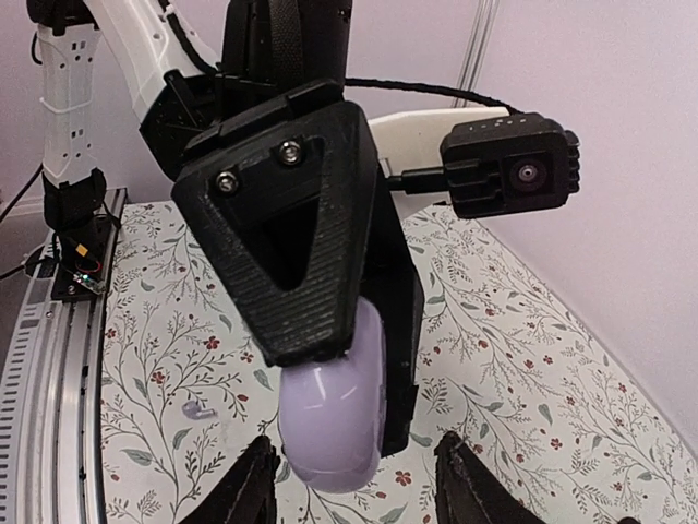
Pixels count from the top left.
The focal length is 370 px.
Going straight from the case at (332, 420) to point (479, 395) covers 16 inches.
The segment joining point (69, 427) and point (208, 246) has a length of 14 inches.
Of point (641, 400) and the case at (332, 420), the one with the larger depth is point (641, 400).
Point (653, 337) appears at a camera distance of 18 inches.
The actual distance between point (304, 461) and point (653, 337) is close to 25 inches.
